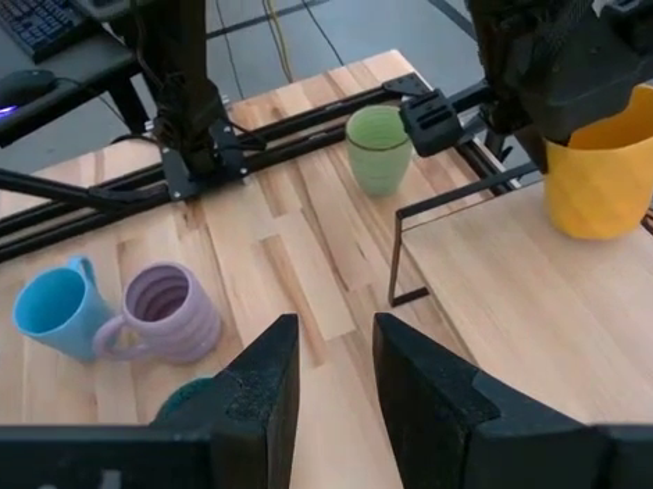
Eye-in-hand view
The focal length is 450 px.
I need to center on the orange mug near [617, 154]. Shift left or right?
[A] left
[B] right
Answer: B
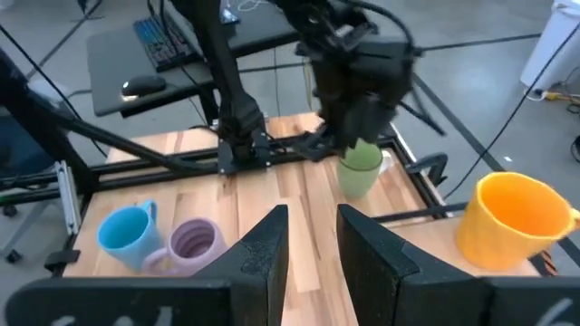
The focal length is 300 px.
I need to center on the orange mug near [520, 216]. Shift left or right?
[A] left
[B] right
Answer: B
